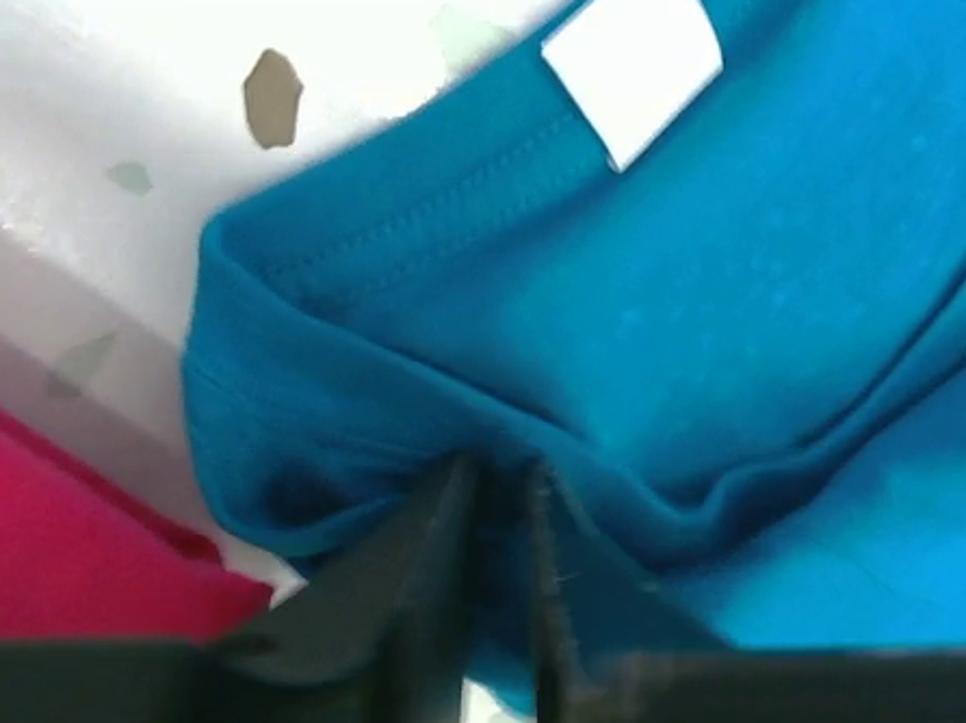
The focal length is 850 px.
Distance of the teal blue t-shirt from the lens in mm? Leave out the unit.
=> 168
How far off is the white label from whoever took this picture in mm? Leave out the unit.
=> 135
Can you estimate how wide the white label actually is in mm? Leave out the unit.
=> 26
